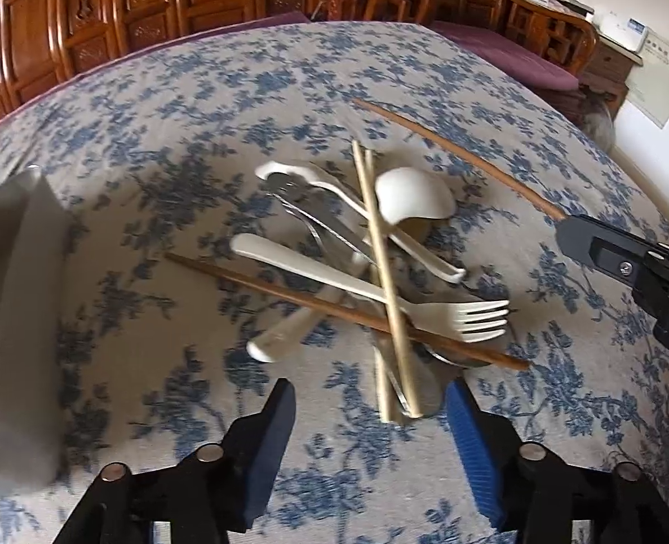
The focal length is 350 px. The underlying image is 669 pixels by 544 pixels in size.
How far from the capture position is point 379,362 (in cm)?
15.4

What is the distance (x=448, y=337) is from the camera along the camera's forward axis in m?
0.154

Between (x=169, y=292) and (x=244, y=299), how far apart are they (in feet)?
0.150

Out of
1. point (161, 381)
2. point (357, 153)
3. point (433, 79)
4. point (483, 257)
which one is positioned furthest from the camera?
point (433, 79)

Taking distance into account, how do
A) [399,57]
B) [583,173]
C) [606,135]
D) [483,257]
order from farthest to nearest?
[606,135], [399,57], [583,173], [483,257]

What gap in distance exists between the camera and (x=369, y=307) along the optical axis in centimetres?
17.2

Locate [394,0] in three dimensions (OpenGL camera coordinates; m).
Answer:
(0.135, 0.739, -0.716)

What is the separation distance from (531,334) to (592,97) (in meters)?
1.627

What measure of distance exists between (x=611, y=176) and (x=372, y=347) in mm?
344

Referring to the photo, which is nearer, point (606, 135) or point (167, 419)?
point (167, 419)

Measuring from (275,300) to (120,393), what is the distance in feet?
0.319

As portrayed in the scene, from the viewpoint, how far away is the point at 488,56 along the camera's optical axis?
74.5cm

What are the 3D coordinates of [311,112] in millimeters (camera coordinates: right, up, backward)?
(-24, 147, -297)

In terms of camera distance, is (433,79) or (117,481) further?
(433,79)

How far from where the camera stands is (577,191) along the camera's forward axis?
0.839 ft

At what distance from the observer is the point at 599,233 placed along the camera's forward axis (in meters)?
0.111

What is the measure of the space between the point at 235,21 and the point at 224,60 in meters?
0.802

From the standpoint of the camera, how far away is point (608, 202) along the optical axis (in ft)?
0.825

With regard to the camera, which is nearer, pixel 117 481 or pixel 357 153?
pixel 117 481

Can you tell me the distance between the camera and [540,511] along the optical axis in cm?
4.8

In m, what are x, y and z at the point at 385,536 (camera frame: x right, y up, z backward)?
(0.018, -0.109, -0.111)

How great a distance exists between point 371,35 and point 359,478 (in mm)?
605

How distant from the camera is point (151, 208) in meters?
0.220
